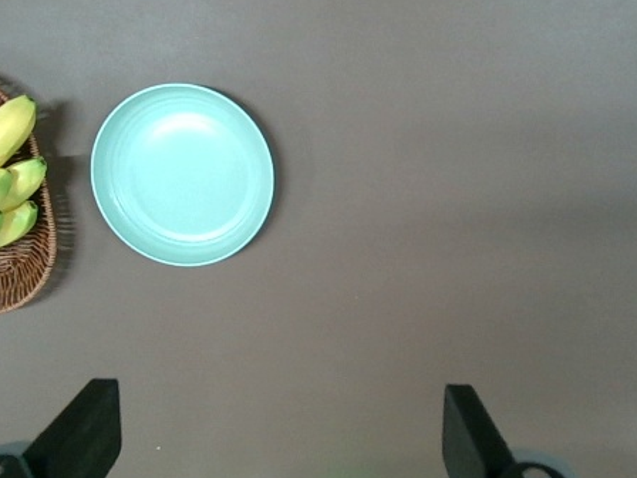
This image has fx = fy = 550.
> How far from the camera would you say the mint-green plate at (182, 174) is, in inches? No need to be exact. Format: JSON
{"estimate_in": 24}
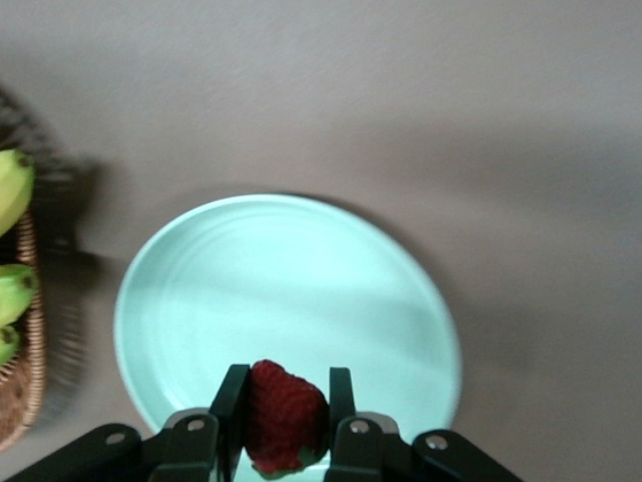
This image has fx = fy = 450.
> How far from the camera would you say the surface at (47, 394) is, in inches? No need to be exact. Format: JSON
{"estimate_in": 13}
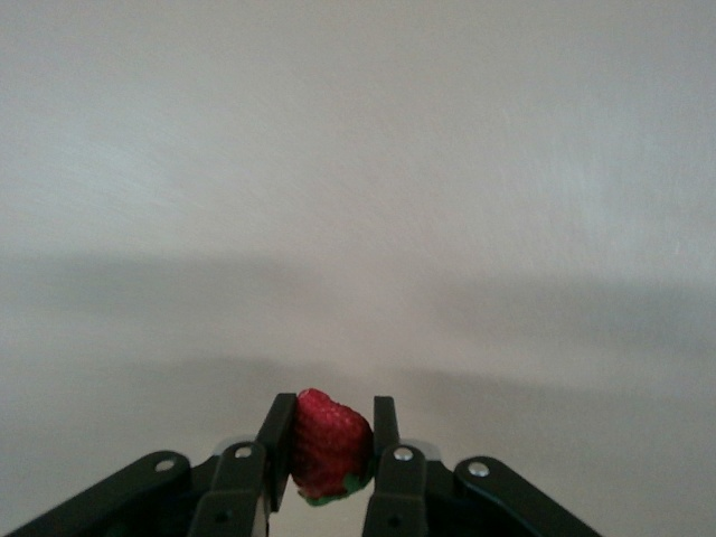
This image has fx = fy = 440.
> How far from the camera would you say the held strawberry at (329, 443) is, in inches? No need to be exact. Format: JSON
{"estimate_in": 5}
